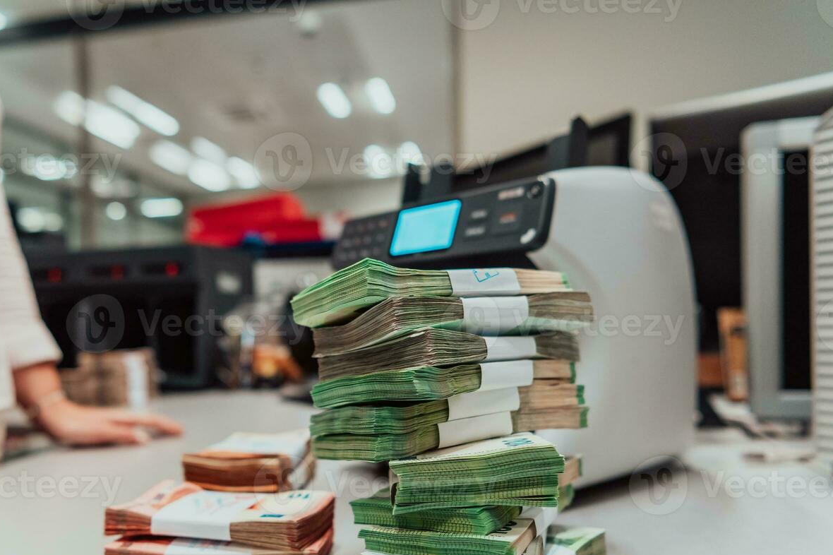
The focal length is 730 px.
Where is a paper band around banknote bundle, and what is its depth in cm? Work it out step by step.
Pixel: (201, 515)
Opposite edges: (151, 525), (255, 502)
Apparent size = √((255 - 151)² + (525 - 502)²) = 107 px
Physical size ≈ 6.1 cm
Depth = focal length · physical size / apparent size = 730 · 6.1 / 107 = 41.6 cm
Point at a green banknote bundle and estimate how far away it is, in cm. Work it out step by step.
Pixel: (413, 284)
Opposite edges: (292, 299), (565, 276)
Apparent size = √((565 - 292)² + (299 - 276)²) = 274 px
Physical size ≈ 14.3 cm
Depth = focal length · physical size / apparent size = 730 · 14.3 / 274 = 38.1 cm
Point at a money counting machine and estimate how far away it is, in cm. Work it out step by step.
Pixel: (598, 263)
Opposite edges: (457, 194), (694, 396)
Apparent size = √((694 - 457)² + (396 - 194)²) = 311 px
Physical size ≈ 23.0 cm
Depth = focal length · physical size / apparent size = 730 · 23.0 / 311 = 54.0 cm
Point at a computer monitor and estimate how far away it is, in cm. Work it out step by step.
Pixel: (777, 265)
Opposite edges: (775, 121), (779, 416)
Apparent size = √((779 - 775)² + (416 - 121)²) = 295 px
Physical size ≈ 30.2 cm
Depth = focal length · physical size / apparent size = 730 · 30.2 / 295 = 74.7 cm
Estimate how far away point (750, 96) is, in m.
0.834
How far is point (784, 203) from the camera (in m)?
0.750
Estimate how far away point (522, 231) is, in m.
0.497
